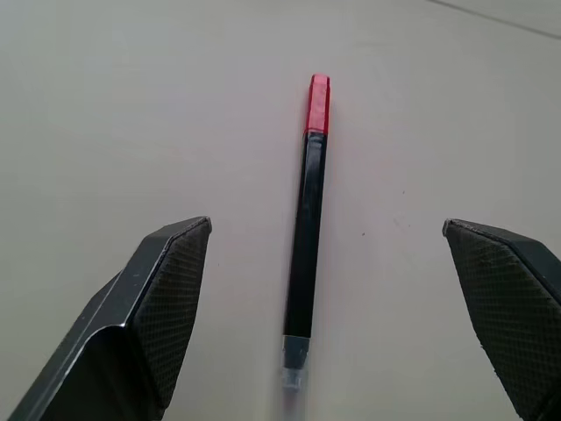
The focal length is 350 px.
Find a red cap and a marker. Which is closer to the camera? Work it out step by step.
Red cap: at (319, 103), depth ≈ 17.2 cm
Marker: at (304, 245), depth ≈ 14.5 cm
Compare the depths: 14.5 < 17.2
Closer: marker
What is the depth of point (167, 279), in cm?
7.1
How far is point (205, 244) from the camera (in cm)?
9.8
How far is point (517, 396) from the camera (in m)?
0.070
